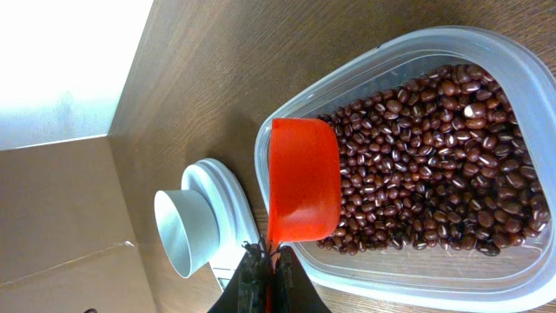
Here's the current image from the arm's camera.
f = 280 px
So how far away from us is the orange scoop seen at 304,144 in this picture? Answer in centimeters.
11.0 cm

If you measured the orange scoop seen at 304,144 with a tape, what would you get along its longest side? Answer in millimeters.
48 mm

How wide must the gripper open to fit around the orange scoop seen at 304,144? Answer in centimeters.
2.7 cm

